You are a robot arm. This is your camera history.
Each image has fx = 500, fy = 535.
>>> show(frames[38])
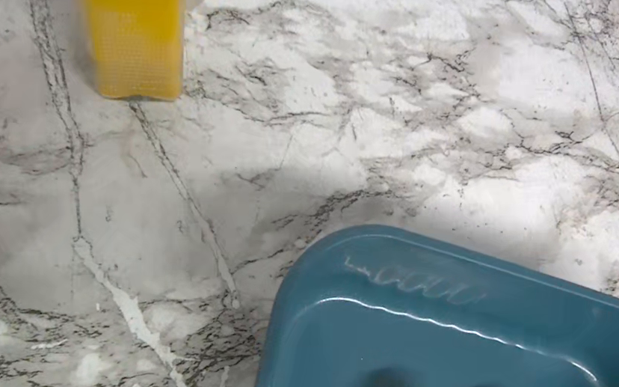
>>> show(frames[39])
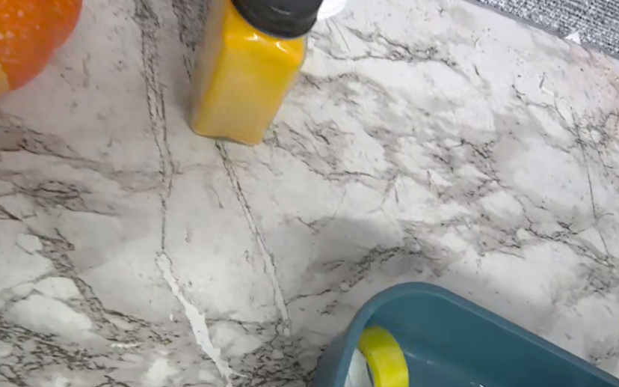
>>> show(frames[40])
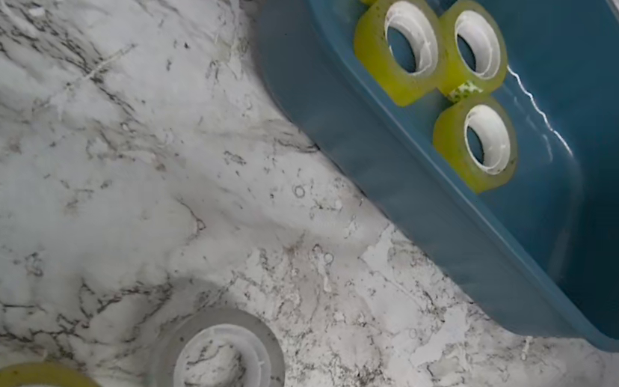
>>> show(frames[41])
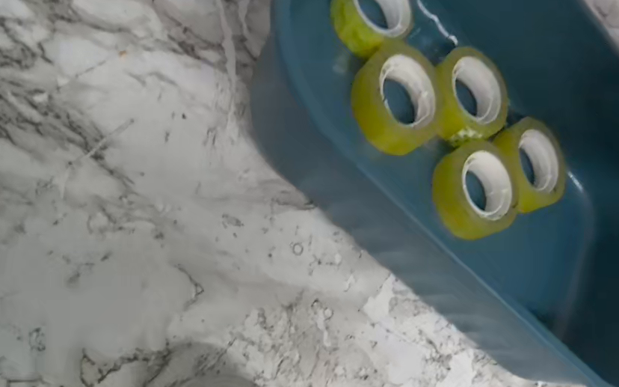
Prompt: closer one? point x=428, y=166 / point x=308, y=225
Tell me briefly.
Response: The nearer one is point x=308, y=225.

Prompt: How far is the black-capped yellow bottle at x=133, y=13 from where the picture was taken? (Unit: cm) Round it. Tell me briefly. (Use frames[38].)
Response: Approximately 22 cm.

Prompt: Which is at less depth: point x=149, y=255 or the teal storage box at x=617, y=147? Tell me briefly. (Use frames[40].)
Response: Point x=149, y=255 is nearer the lens.

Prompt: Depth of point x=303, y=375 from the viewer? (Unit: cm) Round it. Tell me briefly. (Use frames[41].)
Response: 21 cm.

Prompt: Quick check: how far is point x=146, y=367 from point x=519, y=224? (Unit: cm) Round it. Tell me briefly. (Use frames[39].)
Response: Somewhere around 29 cm.

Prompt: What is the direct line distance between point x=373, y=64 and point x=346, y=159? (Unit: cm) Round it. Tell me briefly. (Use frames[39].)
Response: Straight line: 8 cm.

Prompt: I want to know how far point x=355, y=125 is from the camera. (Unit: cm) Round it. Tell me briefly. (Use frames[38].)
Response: Around 31 cm.

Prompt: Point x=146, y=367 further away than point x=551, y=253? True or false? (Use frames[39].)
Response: False

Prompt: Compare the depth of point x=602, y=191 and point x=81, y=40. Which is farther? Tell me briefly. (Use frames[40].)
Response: Point x=602, y=191.

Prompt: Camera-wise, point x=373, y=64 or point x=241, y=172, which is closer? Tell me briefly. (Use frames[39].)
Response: It's point x=241, y=172.

